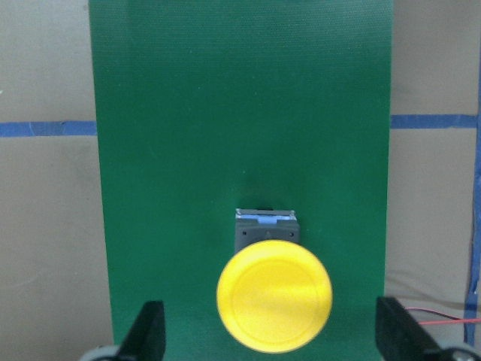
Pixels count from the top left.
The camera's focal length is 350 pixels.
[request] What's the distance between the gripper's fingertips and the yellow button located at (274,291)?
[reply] 0.021 meters
